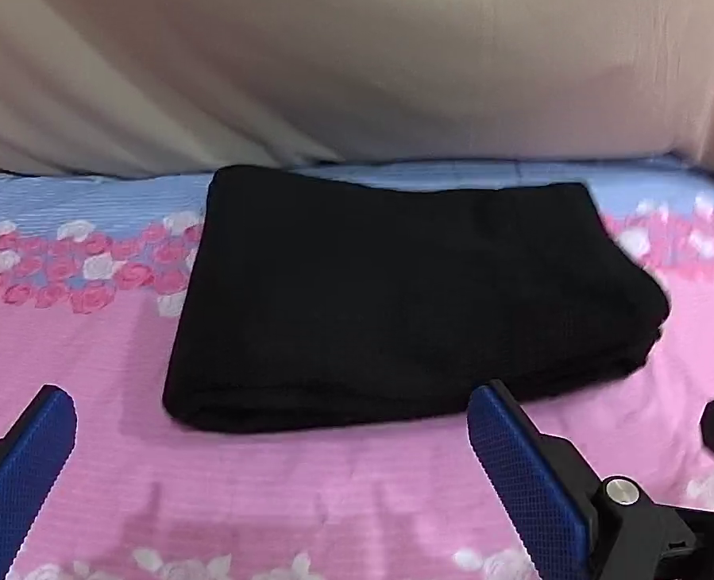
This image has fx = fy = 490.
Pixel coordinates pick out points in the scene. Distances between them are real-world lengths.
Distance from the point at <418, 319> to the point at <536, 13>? Roughly 256 mm.
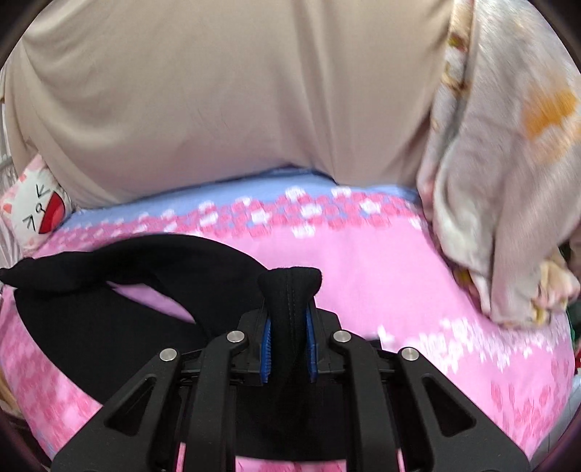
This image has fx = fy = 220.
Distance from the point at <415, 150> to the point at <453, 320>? Roughly 297 mm.
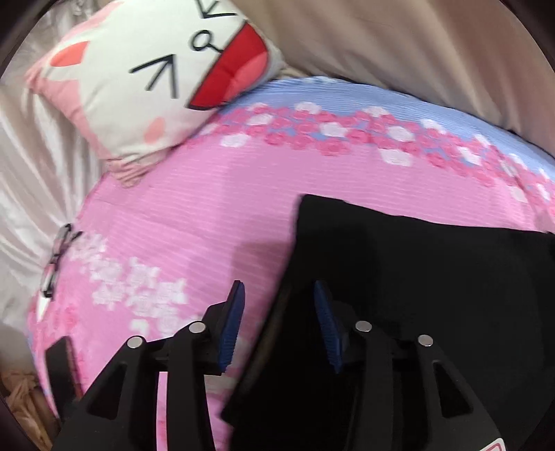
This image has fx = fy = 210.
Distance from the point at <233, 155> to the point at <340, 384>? Roughly 241 mm.
